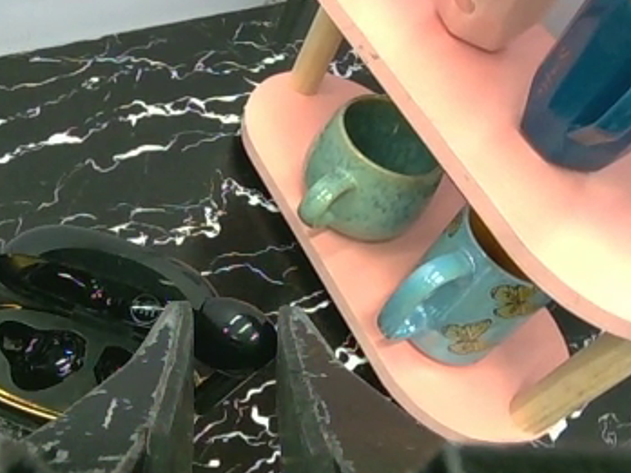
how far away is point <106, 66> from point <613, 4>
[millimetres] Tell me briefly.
roughly 445 mm
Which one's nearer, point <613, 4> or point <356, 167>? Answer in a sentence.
Point <613, 4> is nearer.
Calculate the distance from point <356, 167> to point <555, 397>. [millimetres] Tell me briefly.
Best guess: 212 mm.
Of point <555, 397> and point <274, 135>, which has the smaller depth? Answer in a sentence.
Point <555, 397> is nearer the lens.
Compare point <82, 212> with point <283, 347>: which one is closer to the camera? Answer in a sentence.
The closer one is point <283, 347>.
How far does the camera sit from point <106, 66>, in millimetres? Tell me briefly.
About 654 mm from the camera.
